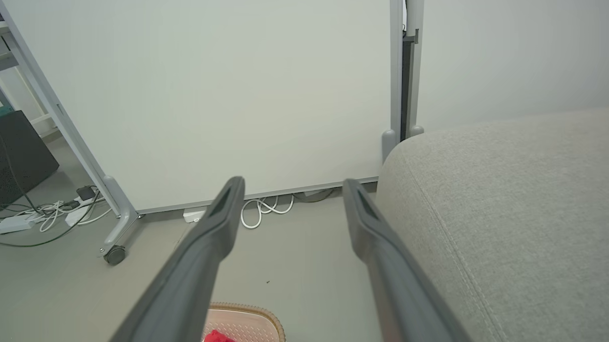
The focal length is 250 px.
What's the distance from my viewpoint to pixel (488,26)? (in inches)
It's 23.2 inches away.
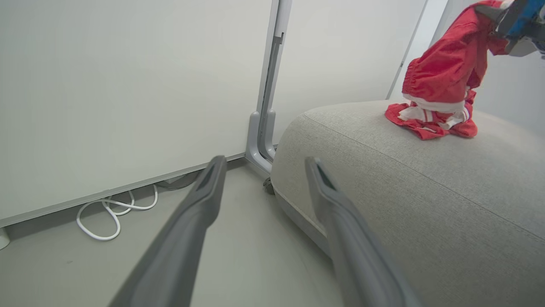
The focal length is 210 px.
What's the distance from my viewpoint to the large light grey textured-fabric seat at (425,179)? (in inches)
It's 12.4 inches away.
